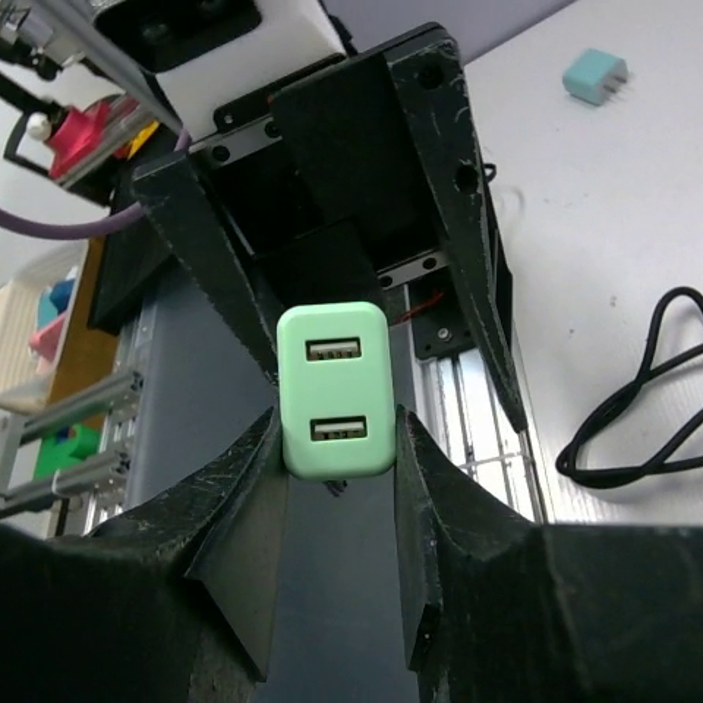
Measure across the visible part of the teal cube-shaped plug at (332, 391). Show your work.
Physical span ≈ 2.6 cm
Endpoints: (280, 395), (391, 388)
Apparent span = √((391 − 280)² + (395 − 388)²) = 111 px
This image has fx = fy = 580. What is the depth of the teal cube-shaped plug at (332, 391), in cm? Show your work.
Distance = focal length × physical span / apparent span = 580 × 2.6 / 111 = 13.6 cm
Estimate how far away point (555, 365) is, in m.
0.474
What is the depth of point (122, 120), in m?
1.226
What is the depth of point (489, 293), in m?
0.185
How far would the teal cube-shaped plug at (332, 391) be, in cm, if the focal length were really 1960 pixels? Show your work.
Distance = focal length × physical span / apparent span = 1960 × 2.6 / 111 = 45.9 cm
